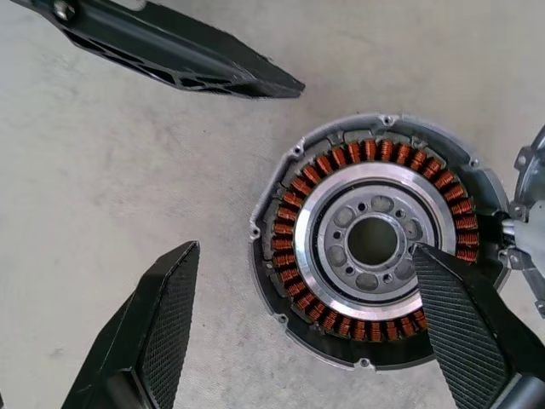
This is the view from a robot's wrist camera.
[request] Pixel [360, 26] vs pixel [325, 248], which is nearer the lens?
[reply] pixel [325, 248]
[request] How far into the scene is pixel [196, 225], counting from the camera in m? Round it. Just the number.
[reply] 0.16
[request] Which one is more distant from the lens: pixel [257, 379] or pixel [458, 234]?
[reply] pixel [257, 379]
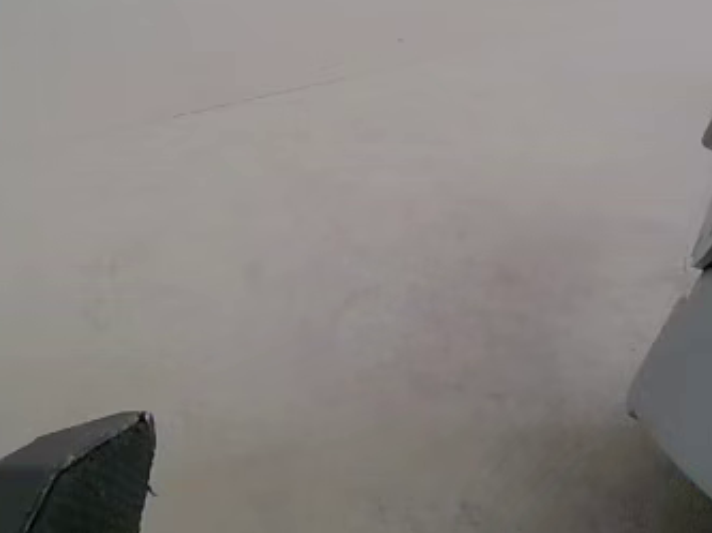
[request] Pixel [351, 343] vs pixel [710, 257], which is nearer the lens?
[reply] pixel [710, 257]
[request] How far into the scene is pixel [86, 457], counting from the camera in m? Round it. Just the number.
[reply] 0.08
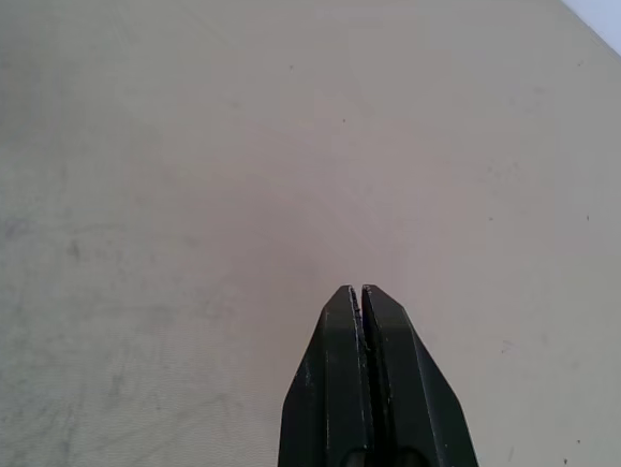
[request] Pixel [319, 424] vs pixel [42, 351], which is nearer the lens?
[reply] pixel [319, 424]
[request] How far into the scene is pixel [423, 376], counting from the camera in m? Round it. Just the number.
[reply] 0.07
